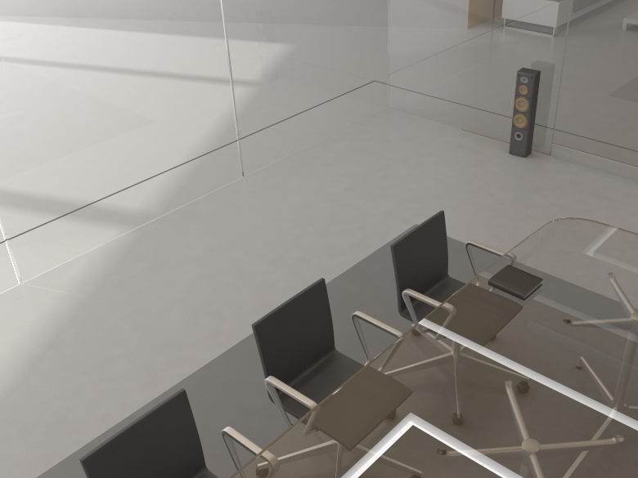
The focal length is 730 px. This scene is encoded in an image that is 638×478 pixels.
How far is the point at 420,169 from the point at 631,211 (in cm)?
163

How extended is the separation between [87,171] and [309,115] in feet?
6.81

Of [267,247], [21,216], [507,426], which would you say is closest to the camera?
[507,426]

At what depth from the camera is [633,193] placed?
17.4ft

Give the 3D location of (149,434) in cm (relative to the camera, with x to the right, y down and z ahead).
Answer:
(-59, 68, 255)

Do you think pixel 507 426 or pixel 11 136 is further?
pixel 11 136

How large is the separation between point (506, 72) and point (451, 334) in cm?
357

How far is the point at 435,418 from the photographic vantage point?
2.54 metres

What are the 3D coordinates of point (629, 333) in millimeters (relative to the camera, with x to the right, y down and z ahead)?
(1250, 382, 2866)

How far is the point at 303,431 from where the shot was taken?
2.53m

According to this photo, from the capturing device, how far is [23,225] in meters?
4.56

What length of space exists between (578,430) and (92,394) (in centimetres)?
246

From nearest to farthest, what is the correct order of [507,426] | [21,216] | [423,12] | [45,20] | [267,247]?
[507,426]
[45,20]
[21,216]
[267,247]
[423,12]

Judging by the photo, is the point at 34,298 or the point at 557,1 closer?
the point at 34,298

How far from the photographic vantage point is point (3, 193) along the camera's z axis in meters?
4.40

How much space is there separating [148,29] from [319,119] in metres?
1.91

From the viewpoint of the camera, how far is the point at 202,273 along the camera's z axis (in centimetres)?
469

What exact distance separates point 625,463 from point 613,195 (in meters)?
3.36

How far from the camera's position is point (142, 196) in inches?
203

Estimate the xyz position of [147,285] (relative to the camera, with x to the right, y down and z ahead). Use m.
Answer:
(-1.07, 0.29, 4.60)

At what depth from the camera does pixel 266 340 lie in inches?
117

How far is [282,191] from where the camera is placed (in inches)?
220
